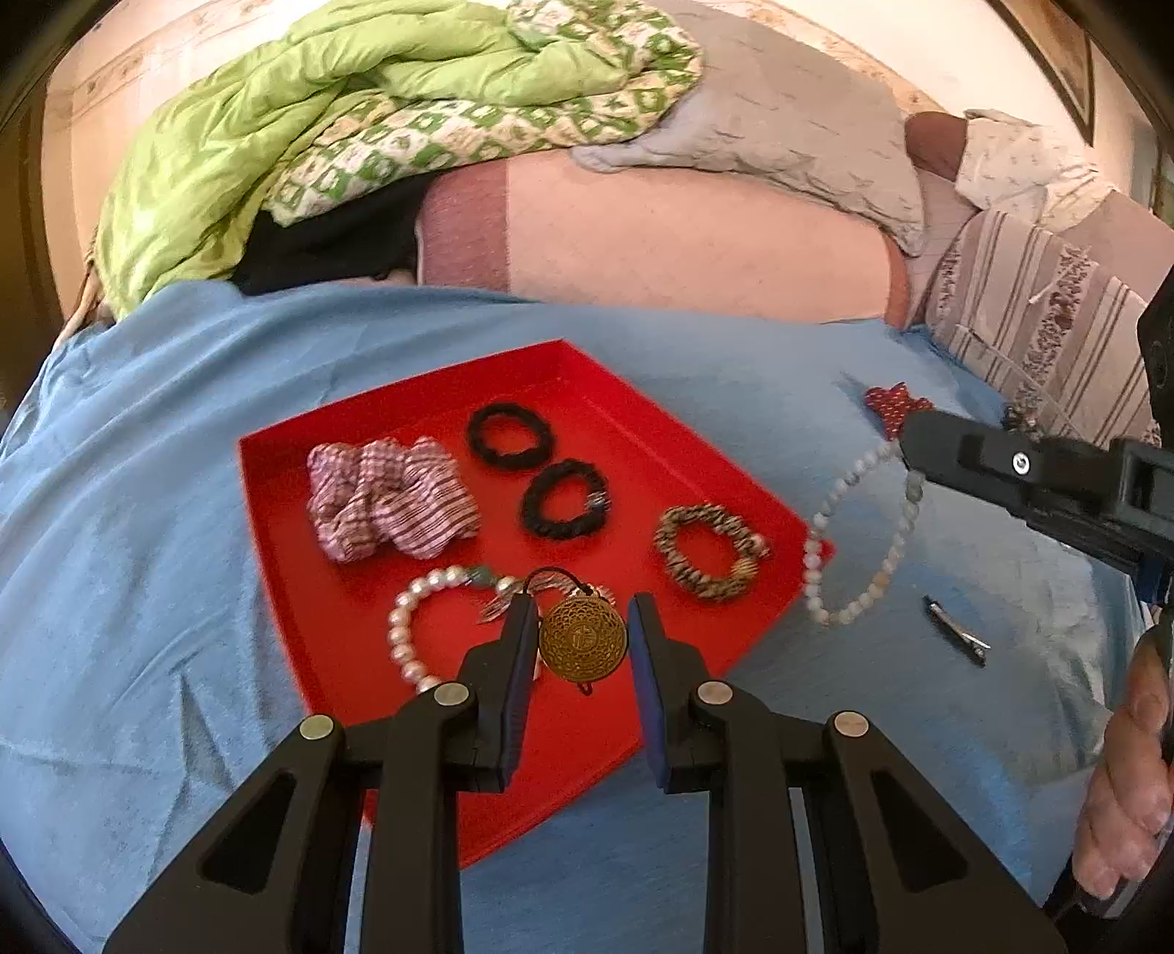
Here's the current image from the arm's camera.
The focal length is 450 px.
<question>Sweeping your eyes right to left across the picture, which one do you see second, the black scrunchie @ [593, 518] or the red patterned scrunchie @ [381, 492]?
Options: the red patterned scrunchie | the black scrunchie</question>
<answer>the red patterned scrunchie</answer>
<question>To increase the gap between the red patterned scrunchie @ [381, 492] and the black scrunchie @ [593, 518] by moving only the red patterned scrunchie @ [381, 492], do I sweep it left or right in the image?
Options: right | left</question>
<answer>left</answer>
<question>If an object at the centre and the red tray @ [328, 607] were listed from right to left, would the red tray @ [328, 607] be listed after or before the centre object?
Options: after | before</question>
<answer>after</answer>
